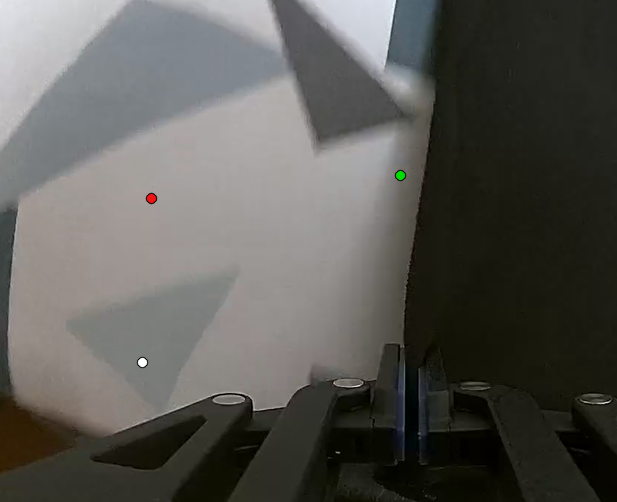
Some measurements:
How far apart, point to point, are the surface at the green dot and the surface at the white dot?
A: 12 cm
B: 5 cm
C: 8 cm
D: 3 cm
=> A
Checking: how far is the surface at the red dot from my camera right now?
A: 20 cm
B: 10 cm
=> A
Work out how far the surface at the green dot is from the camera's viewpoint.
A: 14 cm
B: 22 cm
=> B
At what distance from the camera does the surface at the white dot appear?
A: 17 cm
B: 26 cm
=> A
